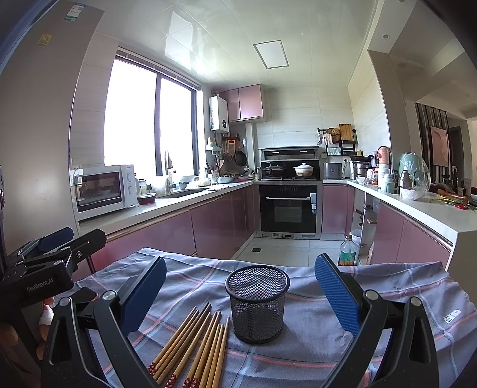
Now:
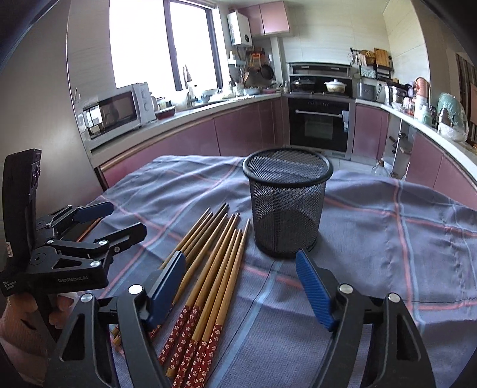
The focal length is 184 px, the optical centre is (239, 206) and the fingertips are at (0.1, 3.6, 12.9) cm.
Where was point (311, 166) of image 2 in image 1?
[275, 278]
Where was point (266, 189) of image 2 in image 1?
[242, 302]
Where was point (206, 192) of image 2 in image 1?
[191, 292]
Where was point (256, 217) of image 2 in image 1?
[235, 318]
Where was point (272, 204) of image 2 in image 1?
[246, 310]
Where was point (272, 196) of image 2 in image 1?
[247, 307]
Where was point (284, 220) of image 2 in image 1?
[255, 320]
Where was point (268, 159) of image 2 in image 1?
[242, 274]
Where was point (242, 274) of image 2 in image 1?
[227, 356]
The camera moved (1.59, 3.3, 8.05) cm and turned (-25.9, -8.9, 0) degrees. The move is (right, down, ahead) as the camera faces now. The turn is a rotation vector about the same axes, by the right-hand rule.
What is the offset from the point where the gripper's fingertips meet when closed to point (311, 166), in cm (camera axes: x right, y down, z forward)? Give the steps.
Same point in image 1: (275, 278)
Lens distortion: too large to triangulate
Depth ≈ 18.5 cm
Right of the camera ≈ 7.8 cm
Down from the camera ≈ -4.4 cm
From the fingertips = (right, down, depth) - fingertips = (7.8, -4.4, 18.5) - (0.1, 3.6, 12.9) = (7.7, -8.0, 5.6) cm
Is that point where the fingertips would close? no
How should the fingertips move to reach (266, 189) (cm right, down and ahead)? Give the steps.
Same point in image 1: (242, 302)
Lens distortion: too large to triangulate
Depth ≈ 15.1 cm
Right of the camera = (x - centre x) × depth / focal length = (266 - 239) × 15.1 / 184 = 2.2 cm
Down from the camera = (y - centre y) × depth / focal length = (189 - 206) × 15.1 / 184 = -1.4 cm
From the fingertips = (right, down, depth) - fingertips = (2.2, -1.4, 15.1) - (0.1, 3.6, 12.9) = (2.1, -5.0, 2.2) cm
Is that point where the fingertips would close? no
